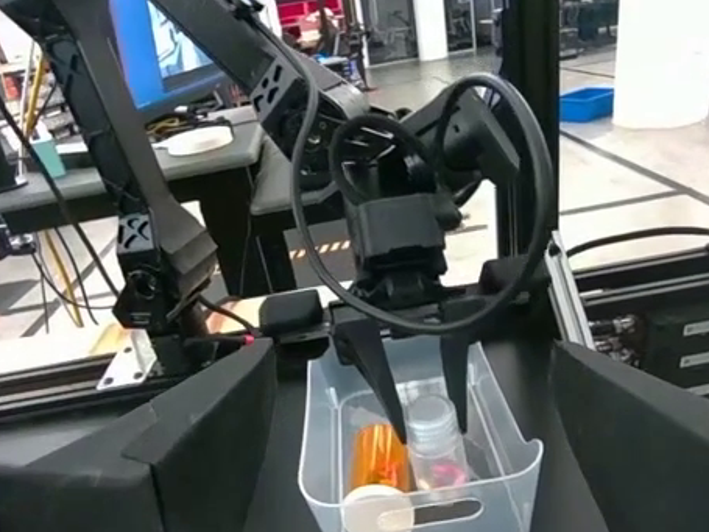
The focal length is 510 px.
Does the camera see the surface at (323, 515) at a greater distance than the surface at (619, 128)? Answer yes or no.

no

Let me know the depth of the surface at (92, 147). (in centimeters)

roughly 43.5 centimeters

What depth would a depth sensor at the camera report for the surface at (697, 116)? (in centimeters)

roughly 340.5 centimeters

Guess how far the surface at (94, 194) is from the lens. (in centimeters)

roughly 78.1 centimeters

What's the depth of the surface at (588, 97) in this frame? (in centimeters)

roughly 376.2 centimeters

The surface at (697, 116) and the surface at (588, 97): distance? (in centimeters)

roughly 74.2 centimeters

Estimate depth: the surface at (52, 437). (in centimeters)

roughly 47.9 centimeters

how far apart the surface at (619, 128) and the surface at (52, 437)
(in centimeters)

roughly 406.2 centimeters

